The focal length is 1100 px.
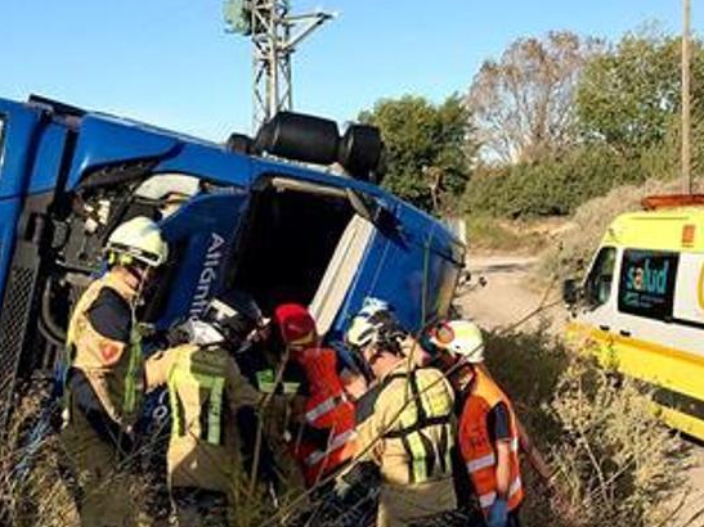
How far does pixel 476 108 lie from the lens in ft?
202

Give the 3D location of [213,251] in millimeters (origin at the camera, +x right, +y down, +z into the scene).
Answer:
(-684, -60, 5470)

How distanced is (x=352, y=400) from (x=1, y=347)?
1.60m

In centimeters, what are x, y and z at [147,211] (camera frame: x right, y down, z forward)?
(-96, -24, 523)

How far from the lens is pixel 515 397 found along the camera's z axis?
26.4 ft

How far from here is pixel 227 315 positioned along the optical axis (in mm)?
4839

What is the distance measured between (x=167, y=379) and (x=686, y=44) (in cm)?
2367

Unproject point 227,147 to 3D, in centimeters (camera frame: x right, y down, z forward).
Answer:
(-69, -65, 619)

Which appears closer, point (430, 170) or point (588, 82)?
point (430, 170)

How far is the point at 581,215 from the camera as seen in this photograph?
91.1 feet

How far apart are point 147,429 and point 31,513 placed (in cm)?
128

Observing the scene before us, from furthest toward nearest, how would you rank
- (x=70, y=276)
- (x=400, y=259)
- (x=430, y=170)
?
(x=400, y=259) → (x=70, y=276) → (x=430, y=170)

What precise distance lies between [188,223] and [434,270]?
1.69m

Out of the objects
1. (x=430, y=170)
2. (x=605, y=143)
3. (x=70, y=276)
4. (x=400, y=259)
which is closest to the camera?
(x=430, y=170)

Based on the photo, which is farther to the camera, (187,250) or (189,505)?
(187,250)

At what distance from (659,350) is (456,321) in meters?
5.90

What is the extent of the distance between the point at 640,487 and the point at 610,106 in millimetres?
47833

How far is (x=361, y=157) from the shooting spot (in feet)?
21.3

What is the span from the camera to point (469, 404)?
4.62 metres

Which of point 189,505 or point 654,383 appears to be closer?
point 189,505

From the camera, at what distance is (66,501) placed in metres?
3.86

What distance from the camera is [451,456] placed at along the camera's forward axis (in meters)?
4.43

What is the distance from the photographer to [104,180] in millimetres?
4927
